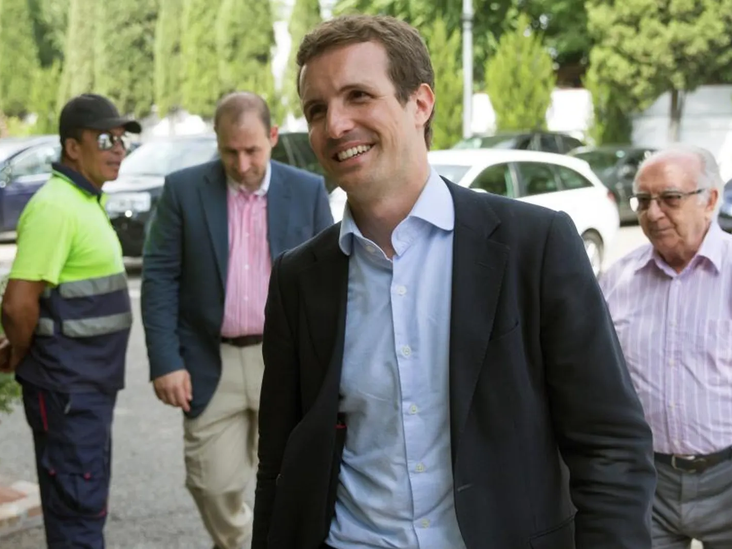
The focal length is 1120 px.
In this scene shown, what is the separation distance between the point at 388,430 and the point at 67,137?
280 cm

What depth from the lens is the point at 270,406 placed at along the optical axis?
2295mm

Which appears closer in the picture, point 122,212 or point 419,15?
point 122,212

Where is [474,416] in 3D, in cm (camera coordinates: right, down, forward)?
(19, 25, 198)

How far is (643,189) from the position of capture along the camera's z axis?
344cm

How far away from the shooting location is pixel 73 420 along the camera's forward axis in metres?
4.17

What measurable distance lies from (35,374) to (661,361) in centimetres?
228

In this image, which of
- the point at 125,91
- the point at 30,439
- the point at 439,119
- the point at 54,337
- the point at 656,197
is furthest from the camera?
the point at 125,91

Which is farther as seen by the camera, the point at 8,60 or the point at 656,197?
the point at 8,60

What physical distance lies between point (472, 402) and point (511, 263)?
0.26 meters

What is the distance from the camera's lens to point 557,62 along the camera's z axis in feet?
128

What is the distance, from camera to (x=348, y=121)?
2.01 m

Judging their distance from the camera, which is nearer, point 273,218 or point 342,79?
point 342,79

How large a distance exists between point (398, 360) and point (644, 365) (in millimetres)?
1492

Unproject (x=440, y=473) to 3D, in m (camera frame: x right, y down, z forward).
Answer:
(0.14, 0.36, 2.04)

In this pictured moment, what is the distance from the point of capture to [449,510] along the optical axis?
80.2 inches

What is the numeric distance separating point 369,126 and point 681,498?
5.96 feet

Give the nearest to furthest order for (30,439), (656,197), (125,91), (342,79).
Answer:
(342,79)
(656,197)
(30,439)
(125,91)

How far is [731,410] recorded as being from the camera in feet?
10.6

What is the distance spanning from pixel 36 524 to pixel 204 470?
1366mm

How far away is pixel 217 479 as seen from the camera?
4.59 meters

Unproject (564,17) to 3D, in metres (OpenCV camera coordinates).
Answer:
(6.02, -7.80, 34.20)

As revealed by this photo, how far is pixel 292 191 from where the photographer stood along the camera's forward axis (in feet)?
15.2
